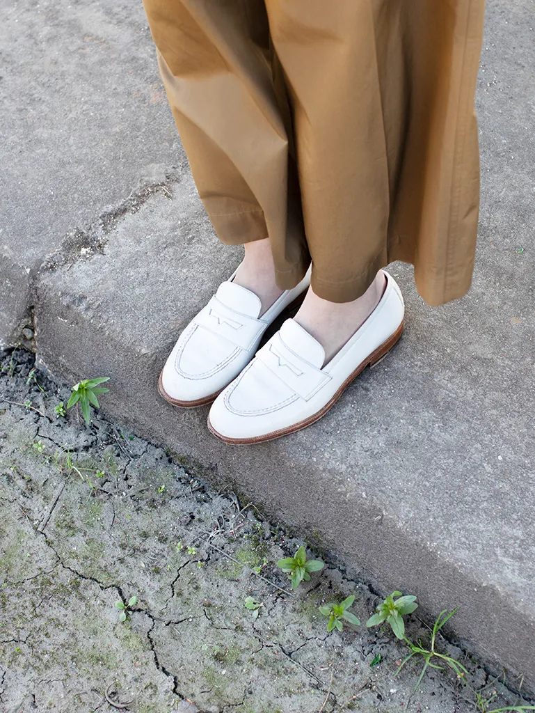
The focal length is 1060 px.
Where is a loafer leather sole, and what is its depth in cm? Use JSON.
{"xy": [328, 406], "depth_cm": 111.4}
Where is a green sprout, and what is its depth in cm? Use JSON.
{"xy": [394, 613], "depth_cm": 104.8}
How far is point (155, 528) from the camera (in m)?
1.17
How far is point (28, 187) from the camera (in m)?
1.40
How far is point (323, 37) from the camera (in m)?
0.88
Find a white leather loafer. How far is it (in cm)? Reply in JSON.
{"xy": [300, 377], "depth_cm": 109.8}
